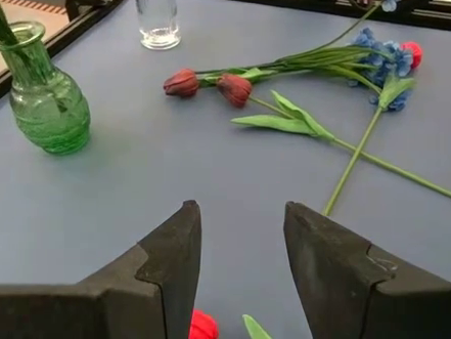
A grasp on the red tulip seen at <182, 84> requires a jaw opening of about 44 millimeters.
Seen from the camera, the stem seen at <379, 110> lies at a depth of 400 millimeters.
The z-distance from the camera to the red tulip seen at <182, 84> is 420 millimeters.
